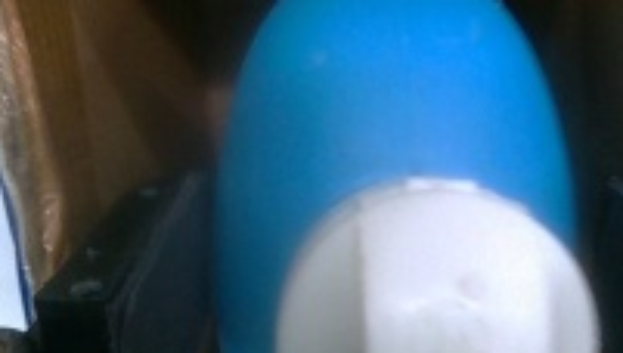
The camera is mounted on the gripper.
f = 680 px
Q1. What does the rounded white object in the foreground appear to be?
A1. It appears to be a plastic cap or lid fitted to a container.

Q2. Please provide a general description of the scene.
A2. A smooth, rounded blue object with a white part at its lower front fills much of the slightly blurred view. Dark, angular hardware is visible to the left, and the background consists of brown surfaces and deep shadow.

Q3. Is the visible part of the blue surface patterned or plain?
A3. The visible part of the blue surface is plain and smooth, with no printed pattern.

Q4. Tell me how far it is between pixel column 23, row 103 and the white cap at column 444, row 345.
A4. The Euclidean distance from pixel column 23, row 103 to the white cap at column 444, row 345 measures 0.071 m.

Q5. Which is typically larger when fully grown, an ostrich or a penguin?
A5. An ostrich is typically larger than a penguin when fully grown.

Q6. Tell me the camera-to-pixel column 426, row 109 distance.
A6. Along the camera's viewing axis, pixel column 426, row 109 is 0.077 m out.

